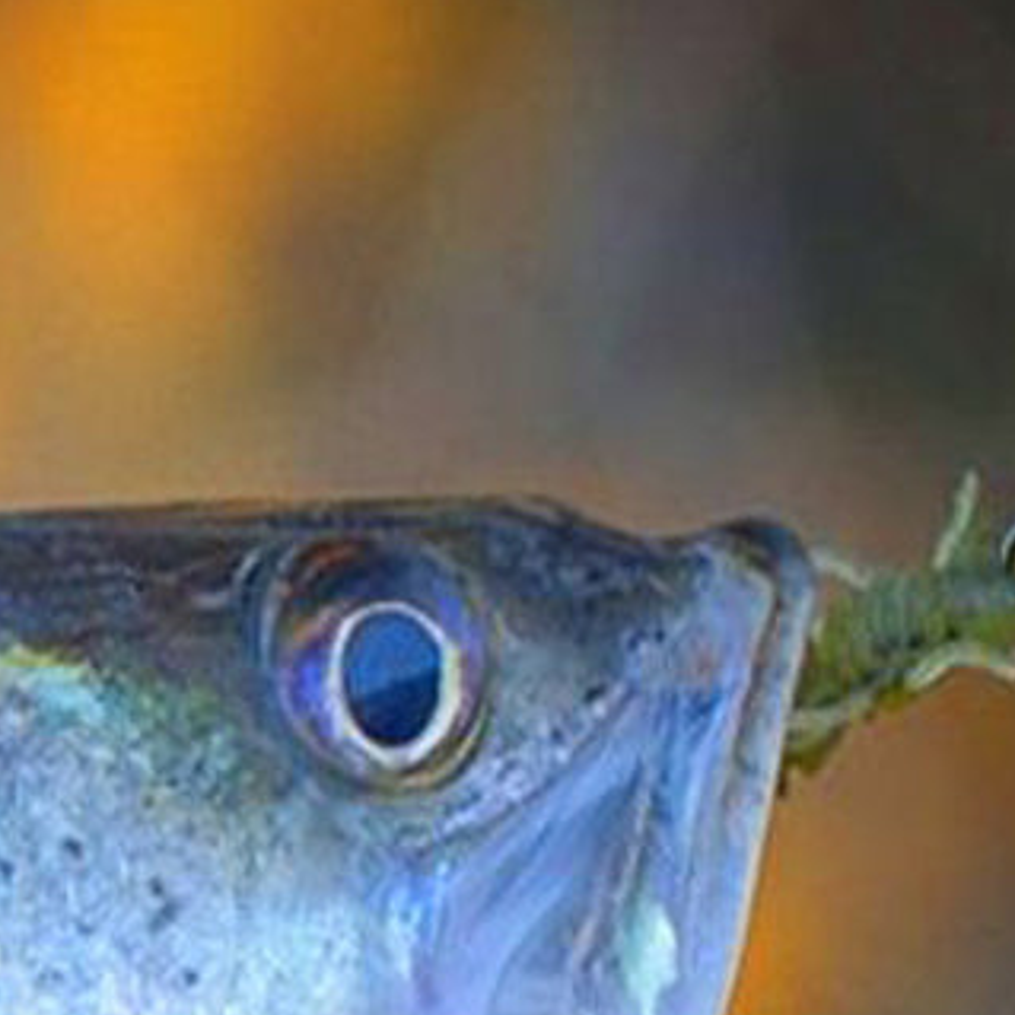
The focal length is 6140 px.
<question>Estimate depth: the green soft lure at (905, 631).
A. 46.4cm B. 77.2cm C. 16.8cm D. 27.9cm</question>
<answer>D</answer>
